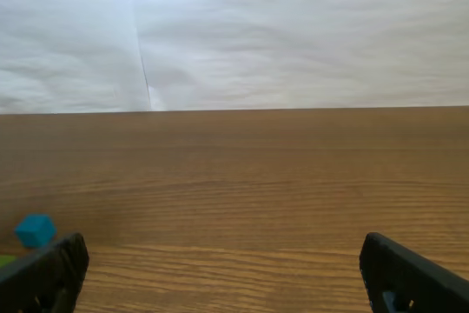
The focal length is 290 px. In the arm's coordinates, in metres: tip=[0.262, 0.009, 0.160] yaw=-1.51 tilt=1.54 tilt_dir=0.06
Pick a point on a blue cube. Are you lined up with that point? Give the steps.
Blue cube: pixel (35, 230)
Going straight down, the gripper lands: below the image
Gap right in the image ≈ -0.223 m
Gap up in the image ≈ 0.162 m
Image right, in the arm's axes = (cos(yaw), sin(yaw)) = (cos(-1.51), sin(-1.51)) = (0.061, -0.998)
Image up, in the arm's axes = (-sin(yaw), cos(yaw)) = (0.998, 0.061)
Move = gap right · image right + gap up · image up = -0.223 · (0.061, -0.998) + 0.162 · (0.998, 0.061) = (0.148, 0.232) m
New position = tip + move = (0.262, 0.009) + (0.148, 0.232) = (0.410, 0.241) m
Length of the move = √(0.148² + 0.232²) = 0.275 m
Lined up (within 0.02 m)? 0.275 ≥ 0.02, so no
